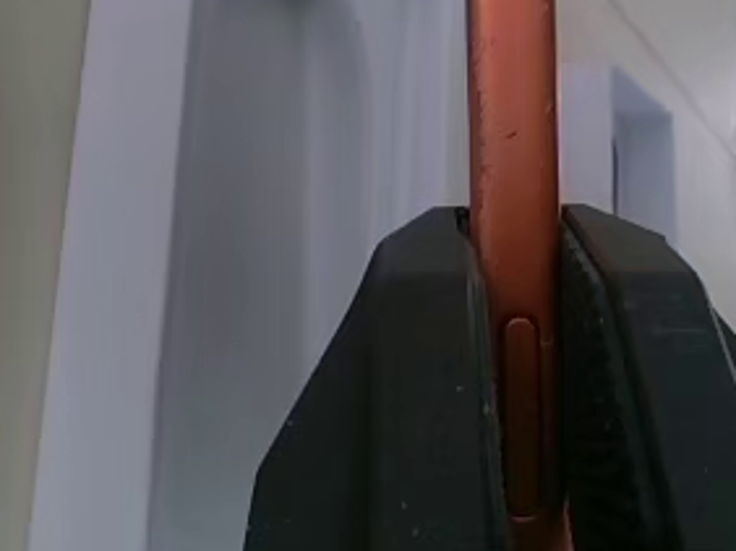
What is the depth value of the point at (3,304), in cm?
14.8 cm.

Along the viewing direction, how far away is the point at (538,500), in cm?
8.6 cm.

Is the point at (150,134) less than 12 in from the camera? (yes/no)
Yes.

